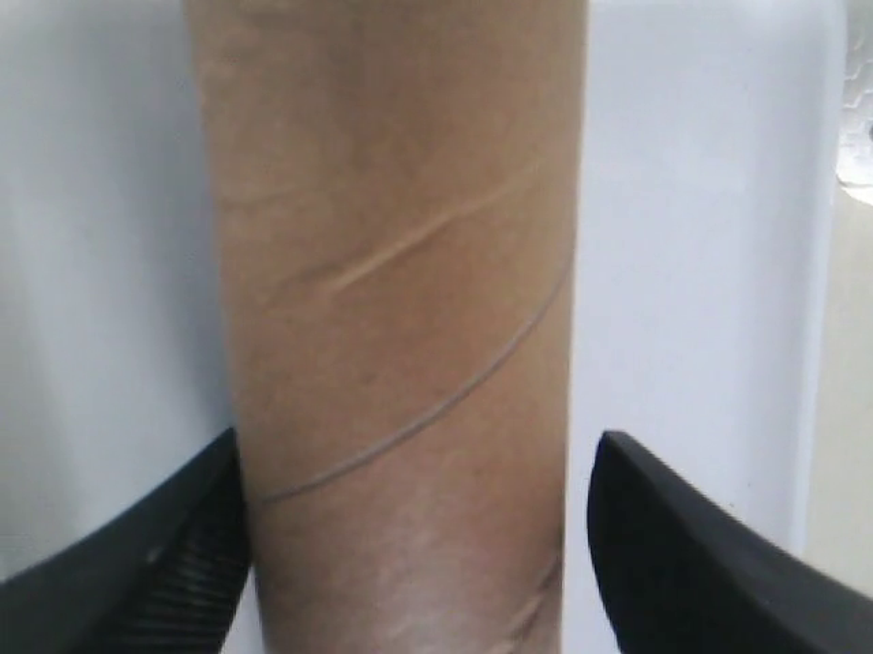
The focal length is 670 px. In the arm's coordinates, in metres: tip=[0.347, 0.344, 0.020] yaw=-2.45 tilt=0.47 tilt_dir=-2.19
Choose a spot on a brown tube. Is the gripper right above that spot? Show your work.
Brown tube: at (397, 273)
Spot straight below the gripper: (430, 477)
Error right in the picture ≈ -0.017 m
Error up in the picture ≈ 0.044 m
Picture right, in the arm's axes = (cos(yaw), sin(yaw)) = (cos(-2.45), sin(-2.45)) = (-0.770, -0.638)
Picture up, in the arm's axes = (-sin(yaw), cos(yaw)) = (0.638, -0.770)
Move = error right × picture right + error up × picture up = -0.017 × (-0.770, -0.638) + 0.044 × (0.638, -0.770) = (0.041, -0.023) m
New position = tip + move = (0.347, 0.344) + (0.041, -0.023) = (0.388, 0.321) m
Distance to move = √(0.041² + (-0.023)²) = 0.047 m
Lined up (within 0.02 m)? 0.047 ≥ 0.02, so no
